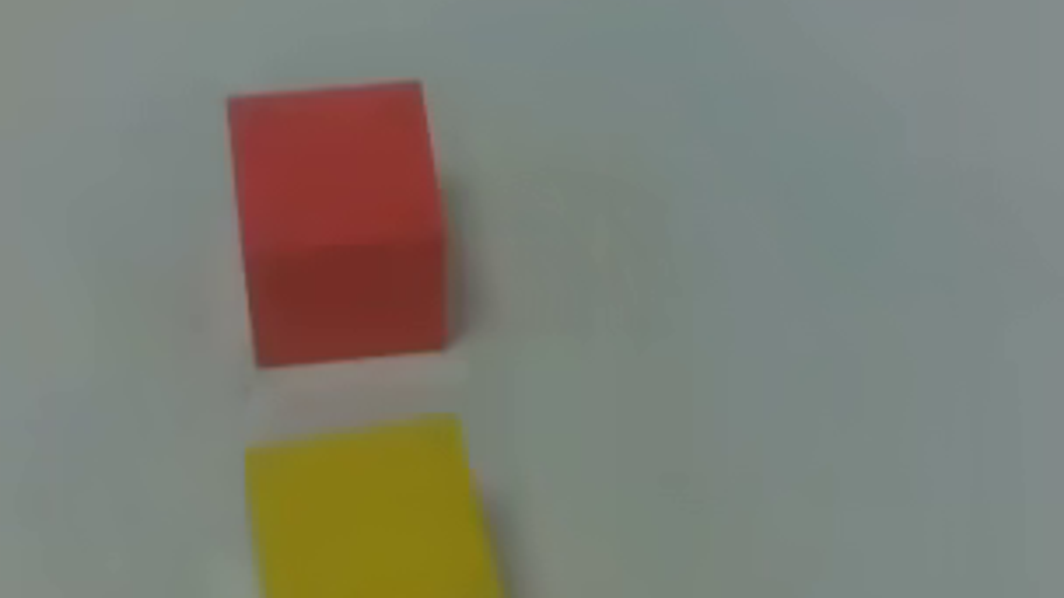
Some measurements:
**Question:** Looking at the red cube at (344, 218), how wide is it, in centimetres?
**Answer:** 4.0cm

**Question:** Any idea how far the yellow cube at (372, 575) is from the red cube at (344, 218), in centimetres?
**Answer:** 8.0cm

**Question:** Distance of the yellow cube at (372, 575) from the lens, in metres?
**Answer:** 0.369m

